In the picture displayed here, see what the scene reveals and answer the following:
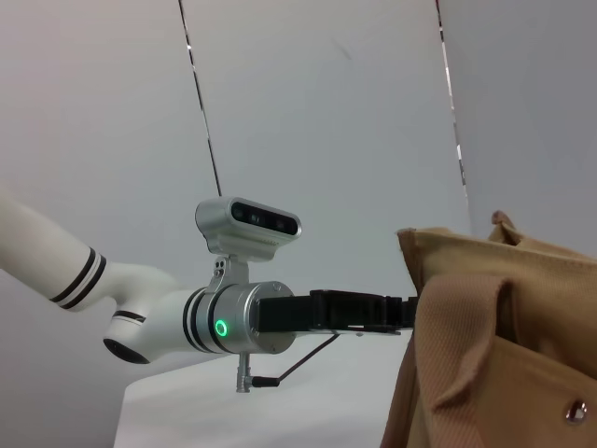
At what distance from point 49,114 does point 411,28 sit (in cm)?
54.7

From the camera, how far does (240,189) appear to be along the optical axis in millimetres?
851

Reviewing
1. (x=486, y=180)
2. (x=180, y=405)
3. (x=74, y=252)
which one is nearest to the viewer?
(x=74, y=252)

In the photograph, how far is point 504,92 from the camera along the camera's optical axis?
0.784 m

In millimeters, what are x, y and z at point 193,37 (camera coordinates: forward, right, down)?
(811, -159, -268)

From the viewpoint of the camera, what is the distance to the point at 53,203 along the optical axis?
791mm

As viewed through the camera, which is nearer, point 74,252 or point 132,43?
point 74,252

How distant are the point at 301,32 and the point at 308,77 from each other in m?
0.065

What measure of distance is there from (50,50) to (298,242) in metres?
0.439

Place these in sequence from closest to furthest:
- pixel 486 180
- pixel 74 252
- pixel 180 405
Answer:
pixel 74 252 < pixel 180 405 < pixel 486 180

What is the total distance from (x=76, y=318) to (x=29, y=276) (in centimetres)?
31.8

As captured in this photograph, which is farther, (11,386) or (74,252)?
(11,386)

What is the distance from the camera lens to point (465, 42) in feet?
2.754

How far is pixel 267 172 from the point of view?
85.7cm

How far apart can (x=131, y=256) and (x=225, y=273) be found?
0.376m

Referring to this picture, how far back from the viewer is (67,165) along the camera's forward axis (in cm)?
79.1

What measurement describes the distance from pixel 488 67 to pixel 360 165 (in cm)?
23.1

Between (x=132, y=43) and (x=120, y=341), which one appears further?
(x=132, y=43)

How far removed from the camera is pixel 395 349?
0.789 metres

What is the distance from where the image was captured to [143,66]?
2.622 ft

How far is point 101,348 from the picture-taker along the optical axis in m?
0.827

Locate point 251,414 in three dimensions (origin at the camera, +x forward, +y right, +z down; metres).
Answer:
(0.674, -0.063, 0.225)

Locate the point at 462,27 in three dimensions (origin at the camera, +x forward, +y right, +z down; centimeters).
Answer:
(84.1, 23.2, -29.2)
